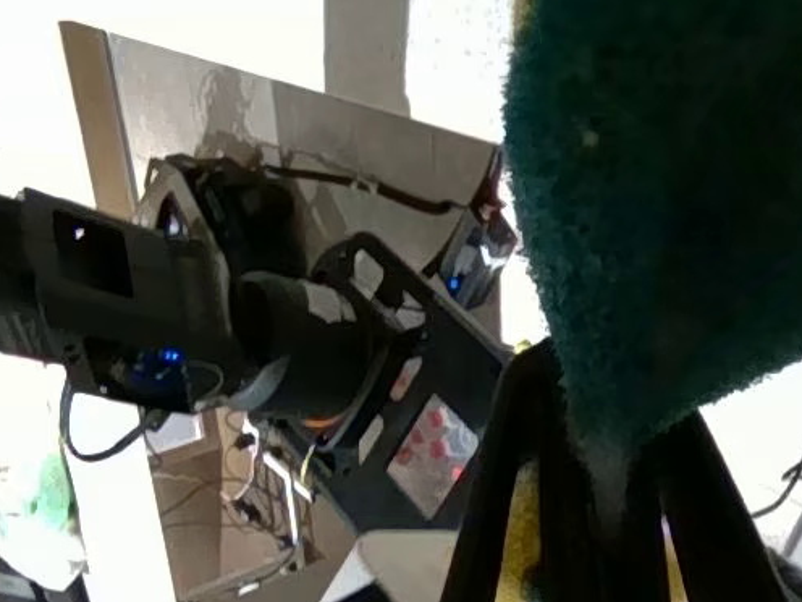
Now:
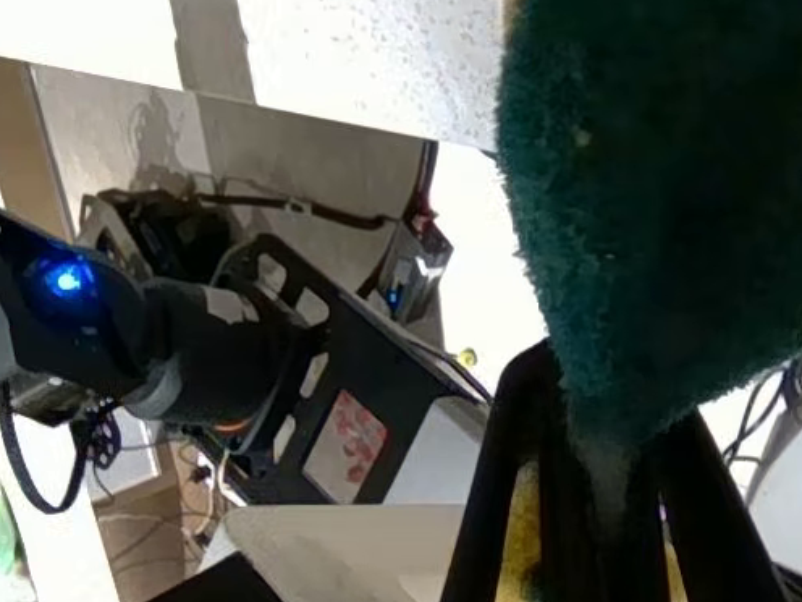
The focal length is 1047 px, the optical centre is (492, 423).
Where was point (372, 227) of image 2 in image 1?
[438, 212]
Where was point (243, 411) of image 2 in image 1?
[332, 409]
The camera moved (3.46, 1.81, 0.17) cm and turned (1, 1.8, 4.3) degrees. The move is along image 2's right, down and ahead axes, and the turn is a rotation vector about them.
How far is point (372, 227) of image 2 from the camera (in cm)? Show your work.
Same point in image 1: (438, 212)
Lens distortion: small
Corrected for the turn = (438, 212) rotated by (-1, -1.8, -4.3) degrees = (390, 236)
Parallax in x = 390 - 372 = 18 px
Pixels from centre = 390 - 492 = -102 px
Depth = (focal length * move right - pixels from centre * move ahead) / parallax = (1047 * 3.46 - (-102) * 0.17) / 18 = (3622.62 - (-17.34)) / 18 = 3639.96 / 18 = 202.2 cm
